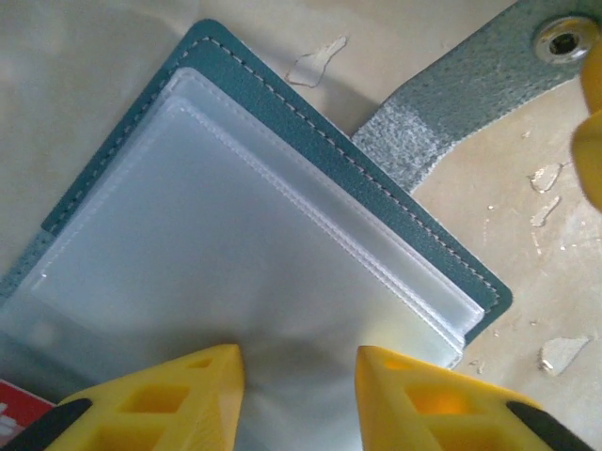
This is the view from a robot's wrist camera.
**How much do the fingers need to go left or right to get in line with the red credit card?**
Just about 60 millimeters left.

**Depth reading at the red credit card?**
It's about 80 millimeters away.

